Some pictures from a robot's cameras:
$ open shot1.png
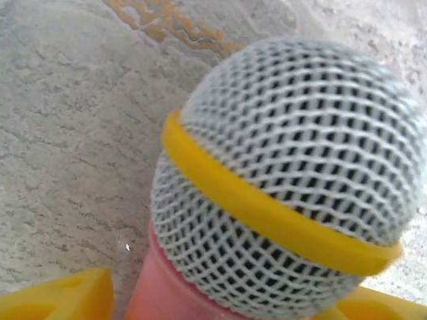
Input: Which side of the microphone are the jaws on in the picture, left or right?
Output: left
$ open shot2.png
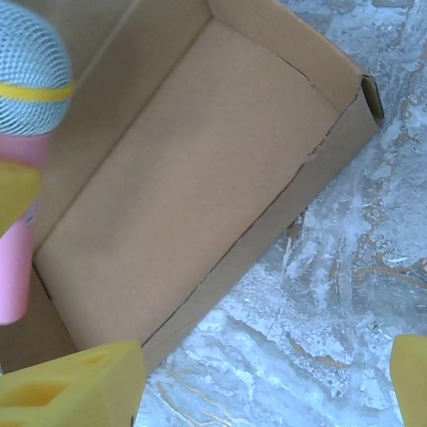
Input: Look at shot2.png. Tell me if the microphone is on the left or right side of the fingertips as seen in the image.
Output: left
